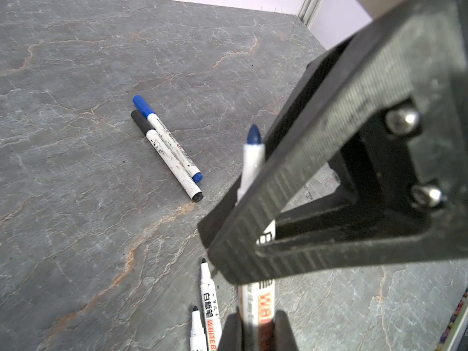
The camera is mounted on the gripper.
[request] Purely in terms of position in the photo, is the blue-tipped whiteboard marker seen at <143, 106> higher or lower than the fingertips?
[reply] higher
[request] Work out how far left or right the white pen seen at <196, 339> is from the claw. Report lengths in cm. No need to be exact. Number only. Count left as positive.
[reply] 5
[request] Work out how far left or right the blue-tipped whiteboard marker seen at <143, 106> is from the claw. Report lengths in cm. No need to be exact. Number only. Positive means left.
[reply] 14
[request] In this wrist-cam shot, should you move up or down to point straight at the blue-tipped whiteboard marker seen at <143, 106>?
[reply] up
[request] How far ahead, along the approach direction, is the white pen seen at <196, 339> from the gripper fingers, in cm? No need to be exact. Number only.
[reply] 6
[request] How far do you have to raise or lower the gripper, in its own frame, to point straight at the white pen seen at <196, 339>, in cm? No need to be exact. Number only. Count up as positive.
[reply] -10
